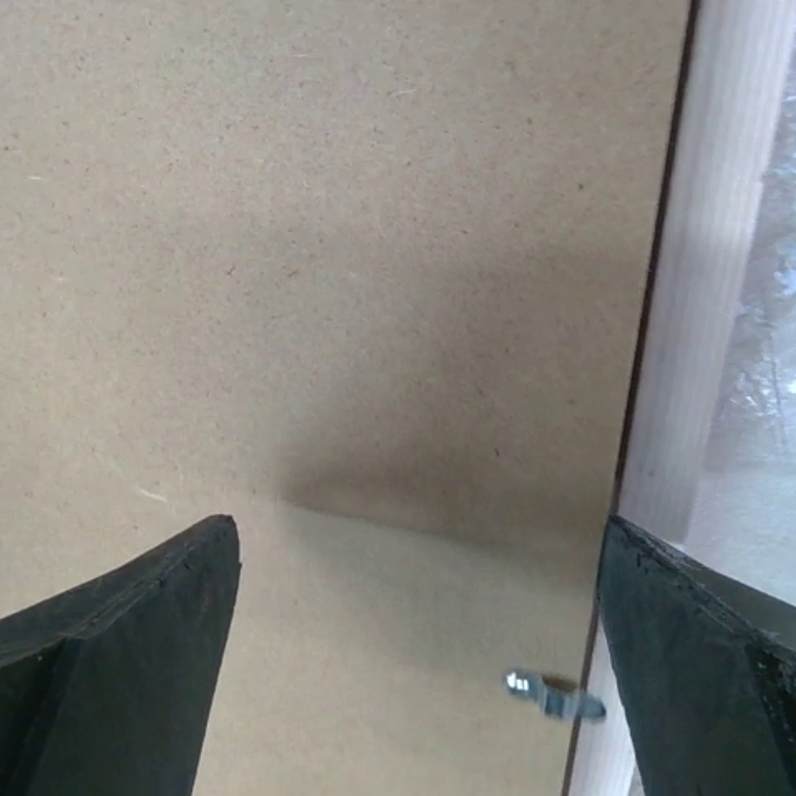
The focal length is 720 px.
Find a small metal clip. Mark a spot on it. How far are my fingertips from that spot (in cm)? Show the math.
Where the fingertips would meet: pixel (413, 536), depth ≈ 14.8 cm
Small metal clip: pixel (567, 703), depth ≈ 17.5 cm
Forward = object depth − fingertip depth = 17.5 − 14.8 = 2.7 cm
Right of the fingertips ≈ 3.7 cm
Down from the fingertips ≈ 4.6 cm
Total distance = √(forward² + right² + down²) = √(2.7² + 3.7² + 4.6²) = 6.5 cm
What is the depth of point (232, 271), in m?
0.158
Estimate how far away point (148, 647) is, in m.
0.099
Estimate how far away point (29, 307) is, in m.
0.181
